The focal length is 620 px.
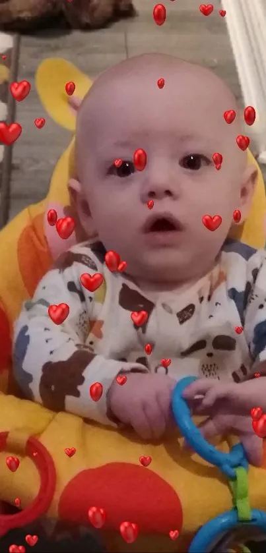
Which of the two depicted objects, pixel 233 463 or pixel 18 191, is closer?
pixel 233 463

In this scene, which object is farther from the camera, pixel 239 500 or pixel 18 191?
pixel 18 191

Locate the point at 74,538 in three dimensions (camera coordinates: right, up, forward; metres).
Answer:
(-0.04, -0.20, 0.48)

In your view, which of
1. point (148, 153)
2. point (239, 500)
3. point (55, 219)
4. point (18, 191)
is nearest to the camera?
point (239, 500)

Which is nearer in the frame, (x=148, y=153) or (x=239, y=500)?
(x=239, y=500)

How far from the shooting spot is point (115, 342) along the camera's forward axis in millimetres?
557

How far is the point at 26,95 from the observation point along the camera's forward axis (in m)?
0.76

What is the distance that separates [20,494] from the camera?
463 millimetres

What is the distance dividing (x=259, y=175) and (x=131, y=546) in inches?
15.2

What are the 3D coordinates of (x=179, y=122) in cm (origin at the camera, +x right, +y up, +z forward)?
(4, 13, 54)

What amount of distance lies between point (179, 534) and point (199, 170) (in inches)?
11.7

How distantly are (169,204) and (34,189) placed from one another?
0.42 m

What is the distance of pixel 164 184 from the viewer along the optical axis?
517 millimetres

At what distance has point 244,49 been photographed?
0.94m

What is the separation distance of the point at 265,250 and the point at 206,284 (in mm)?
109

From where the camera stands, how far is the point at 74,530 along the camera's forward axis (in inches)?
18.5

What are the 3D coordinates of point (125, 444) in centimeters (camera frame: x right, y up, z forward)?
(-1, -13, 49)

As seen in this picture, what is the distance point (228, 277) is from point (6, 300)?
0.72 feet

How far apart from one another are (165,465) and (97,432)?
0.06 metres

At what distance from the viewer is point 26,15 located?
0.99m

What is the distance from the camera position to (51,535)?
48 centimetres

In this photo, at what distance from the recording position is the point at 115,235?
0.56 metres

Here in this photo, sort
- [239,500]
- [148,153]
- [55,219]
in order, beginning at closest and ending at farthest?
[239,500], [148,153], [55,219]
